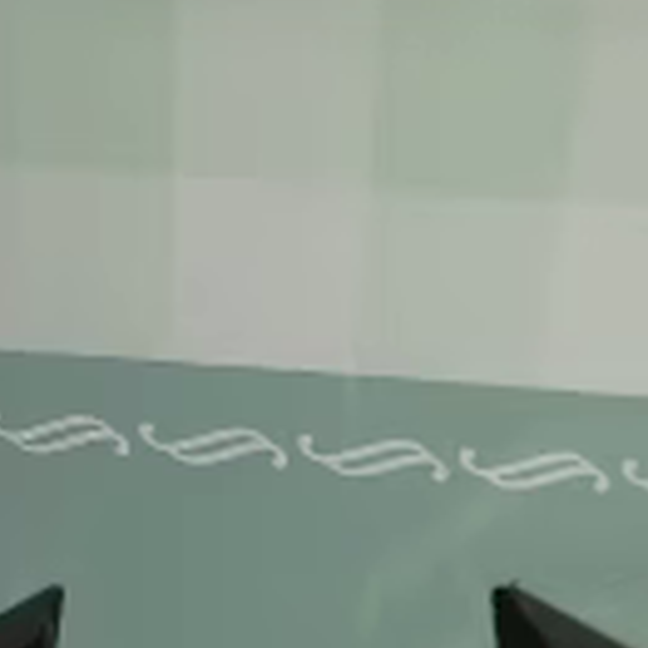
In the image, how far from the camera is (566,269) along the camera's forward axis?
246mm

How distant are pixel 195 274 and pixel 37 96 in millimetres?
50

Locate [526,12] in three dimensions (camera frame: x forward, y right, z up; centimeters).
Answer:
(23.0, 4.0, 6.1)

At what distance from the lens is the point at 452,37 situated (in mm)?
231

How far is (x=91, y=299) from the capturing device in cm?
25.0

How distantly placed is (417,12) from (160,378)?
9.6 centimetres

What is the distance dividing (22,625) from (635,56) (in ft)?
0.522

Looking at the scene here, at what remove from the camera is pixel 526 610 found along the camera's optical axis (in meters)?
0.180

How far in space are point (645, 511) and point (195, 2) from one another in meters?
0.151

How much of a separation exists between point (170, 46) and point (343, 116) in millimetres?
38

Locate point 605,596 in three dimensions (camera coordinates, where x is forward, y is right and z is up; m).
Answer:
(0.271, 0.067, -0.065)

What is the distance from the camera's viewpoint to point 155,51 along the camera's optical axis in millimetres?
234

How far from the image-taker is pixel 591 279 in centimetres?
24.6

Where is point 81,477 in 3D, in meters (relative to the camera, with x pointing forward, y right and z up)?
(0.264, -0.057, -0.036)

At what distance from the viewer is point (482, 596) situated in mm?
272

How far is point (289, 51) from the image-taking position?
0.233 m

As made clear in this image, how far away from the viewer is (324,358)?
253 mm

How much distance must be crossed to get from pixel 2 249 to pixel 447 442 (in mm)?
109
